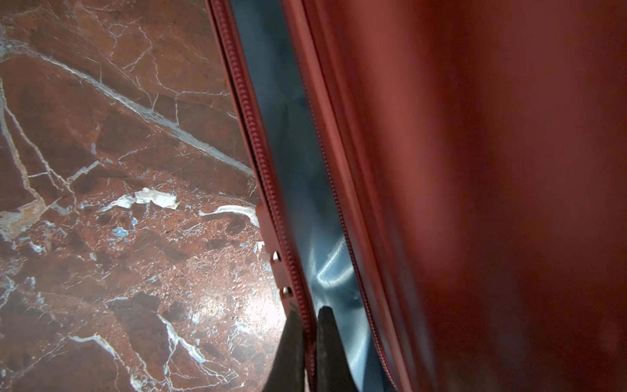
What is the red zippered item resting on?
The red zippered item is resting on the marble surface.
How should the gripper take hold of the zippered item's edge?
Pinch it gently, without snagging the zipper teeth.
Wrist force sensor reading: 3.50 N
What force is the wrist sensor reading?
The wrist force sensor reads 3.50 N.
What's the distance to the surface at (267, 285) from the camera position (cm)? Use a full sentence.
From where the picture was taken, the surface at (267, 285) is about 20 centimetres away.
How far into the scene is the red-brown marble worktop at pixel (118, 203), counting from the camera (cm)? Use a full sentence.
In camera coordinates, the red-brown marble worktop at pixel (118, 203) has a depth of 18 centimetres.
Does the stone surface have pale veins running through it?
Yes, pale veins run across the stone surface.
